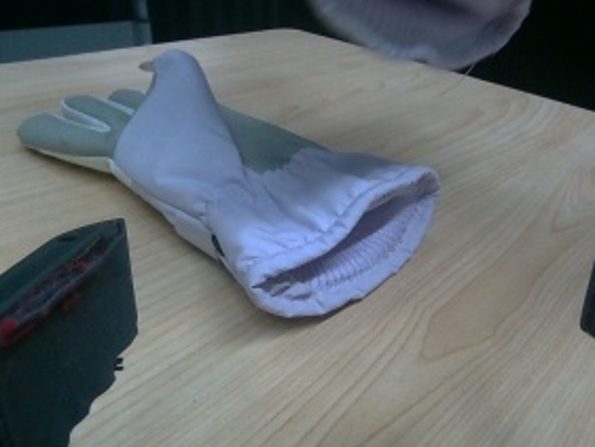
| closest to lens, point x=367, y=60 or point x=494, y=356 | point x=494, y=356 |
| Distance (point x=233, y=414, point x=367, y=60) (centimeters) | 47.2 |
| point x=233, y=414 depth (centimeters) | 14.6 |
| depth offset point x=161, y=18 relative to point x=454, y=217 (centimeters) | 131.0 |
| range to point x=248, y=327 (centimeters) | 17.7 |
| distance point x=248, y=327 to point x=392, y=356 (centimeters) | 5.5 |
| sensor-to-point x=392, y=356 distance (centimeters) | 16.7 |
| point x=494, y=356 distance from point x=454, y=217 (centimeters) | 9.9 |
